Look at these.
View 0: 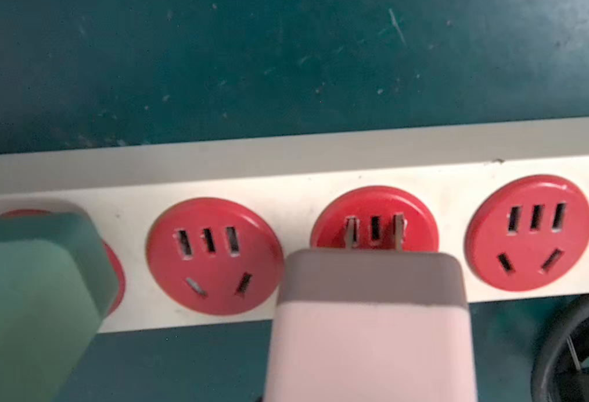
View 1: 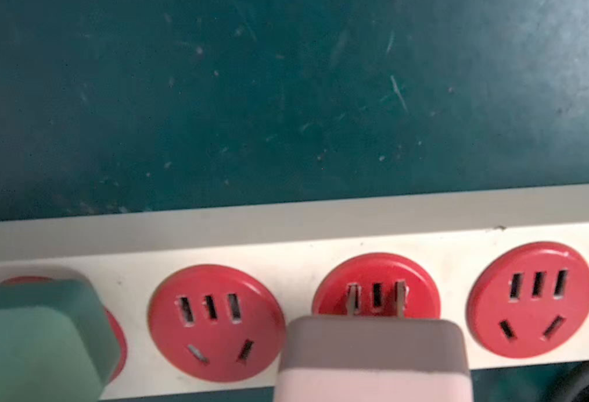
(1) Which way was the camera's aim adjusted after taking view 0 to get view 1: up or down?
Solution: Up.
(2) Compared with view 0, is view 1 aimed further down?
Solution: No.
